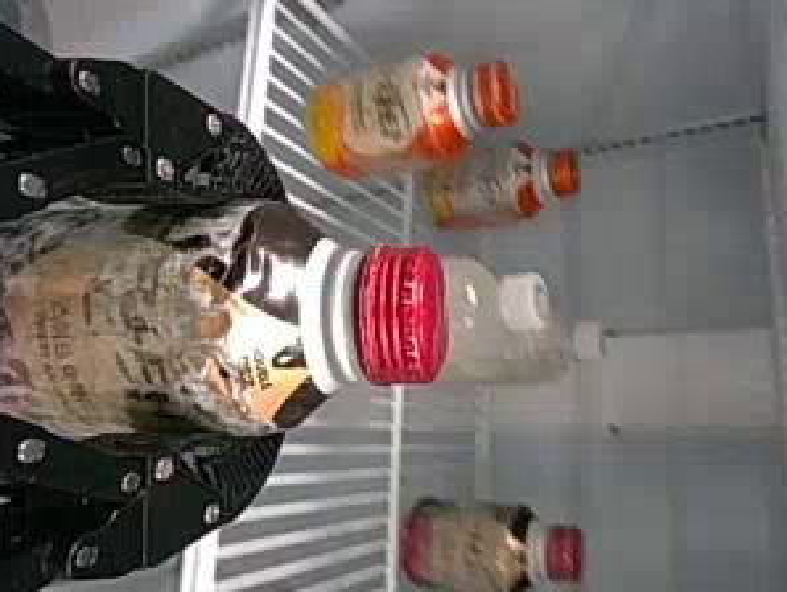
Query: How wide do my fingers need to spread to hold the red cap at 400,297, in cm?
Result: 2.4 cm.
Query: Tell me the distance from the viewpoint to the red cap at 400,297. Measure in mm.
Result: 154 mm.
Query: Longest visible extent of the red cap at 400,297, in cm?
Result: 3.8 cm.
